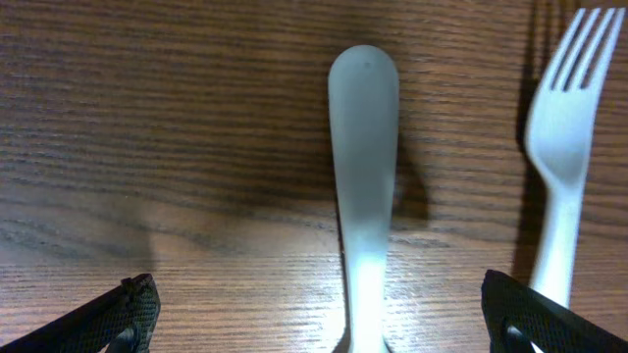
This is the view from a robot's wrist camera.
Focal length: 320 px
Left or right: which way must the jaws travel to line up with the white fork located at (559, 128)?
right
Left or right: which way must the jaws travel to line up with the white spoon located at (363, 73)?
right
If the end effector travels 4.2 centimetres straight along where it's pointed, does it stop short of the white spoon located at (363, 73)?
No.
Up or down from the gripper's aim in the wrist cam: how far to the white fork located at (559, 128)? (in cm) Digits only. Positive means up.
4.0
